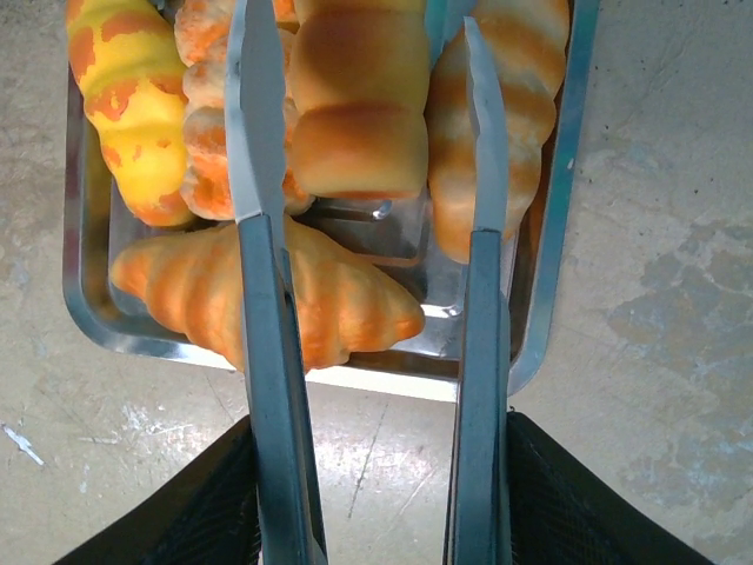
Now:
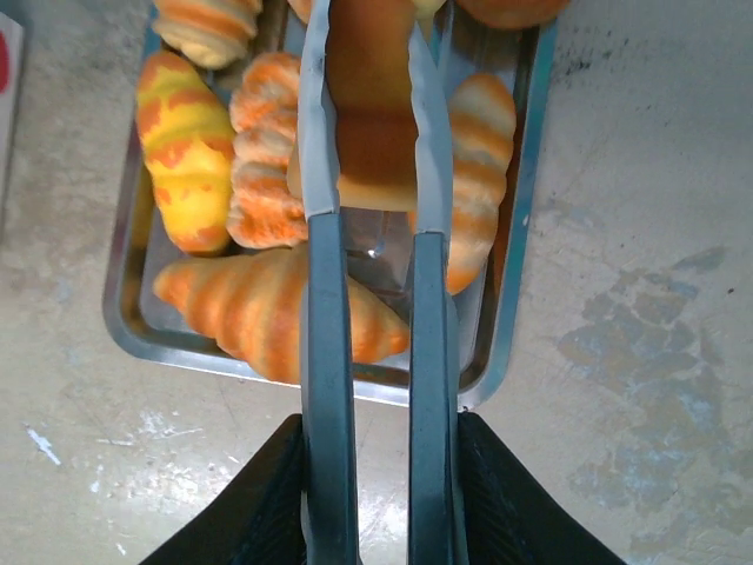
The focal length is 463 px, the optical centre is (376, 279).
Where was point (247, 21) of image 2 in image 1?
out of view
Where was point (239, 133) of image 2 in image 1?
[188, 69]
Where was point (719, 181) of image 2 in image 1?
out of view
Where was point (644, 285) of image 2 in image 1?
[722, 241]
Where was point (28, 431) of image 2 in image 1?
[6, 430]
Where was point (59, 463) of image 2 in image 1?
[42, 463]
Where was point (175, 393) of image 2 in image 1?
[159, 386]
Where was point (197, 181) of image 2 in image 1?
[151, 135]
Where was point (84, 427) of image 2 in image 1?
[63, 425]
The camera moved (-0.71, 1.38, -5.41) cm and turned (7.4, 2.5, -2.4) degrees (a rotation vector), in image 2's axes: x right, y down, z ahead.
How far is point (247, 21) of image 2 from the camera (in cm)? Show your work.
Match in image 1: out of view, so can't triangulate
Depth ≈ 28.1 cm
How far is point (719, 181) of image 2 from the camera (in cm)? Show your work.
Match in image 1: out of view, so can't triangulate
Depth ≈ 28.1 cm
